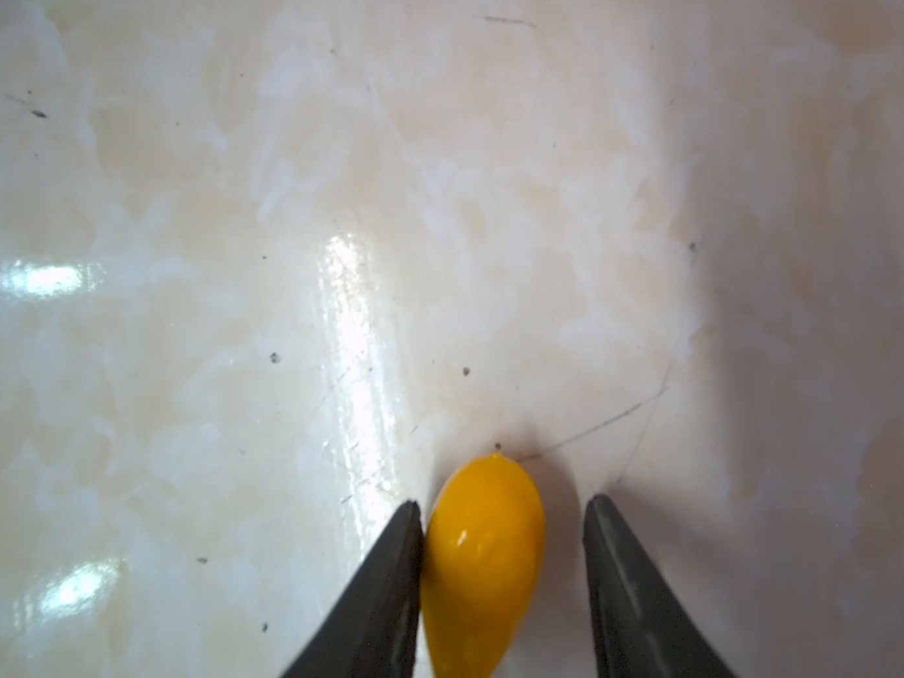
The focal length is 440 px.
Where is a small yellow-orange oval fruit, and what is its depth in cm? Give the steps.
Location: (487, 521)
Endpoints: (423, 561), (537, 577)
Size in the image = √((537 − 423)² + (577 − 561)²) = 115 px
Physical size ≈ 2.3 cm
Depth = focal length × physical size / size in the image = 440 × 2.3 / 115 = 8.8 cm
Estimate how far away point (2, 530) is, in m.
0.111
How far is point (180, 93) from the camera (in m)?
0.116
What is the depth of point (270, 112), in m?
0.113
